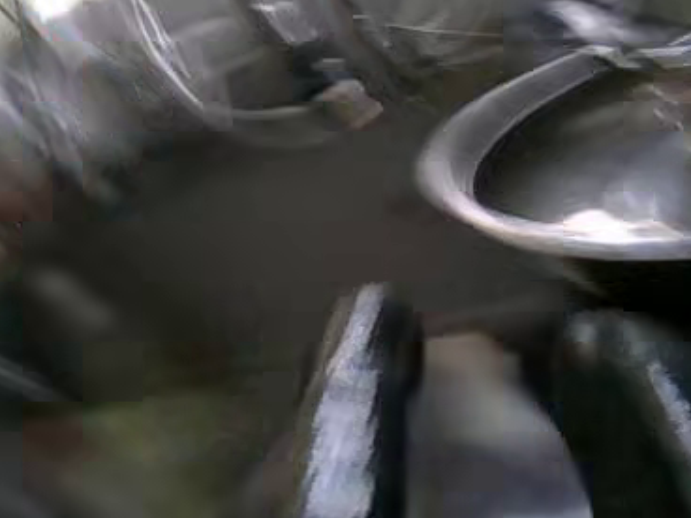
Let me know the depth of pixel 335,477.
It's roughly 0.061 m from the lens.
What's the camera depth reading for pixel 665,477?
That's 0.065 m.
Based on this photo, what's the distance between pixel 368,511 and pixel 603,291?
Approximately 0.135 m.
Could you estimate how far pixel 603,291 is from the camera?
Roughly 0.179 m from the viewpoint.
Which is more close to camera, pixel 562,408 or pixel 368,511?
It looks like pixel 368,511 is nearer.
Distance between pixel 562,408 and pixel 365,310 please
They're about 0.033 m apart.
